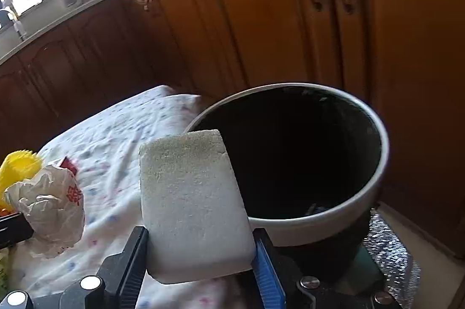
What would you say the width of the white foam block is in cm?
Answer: 4.9 cm.
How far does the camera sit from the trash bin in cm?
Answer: 16.2 cm.
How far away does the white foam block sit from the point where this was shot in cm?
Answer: 12.1 cm.
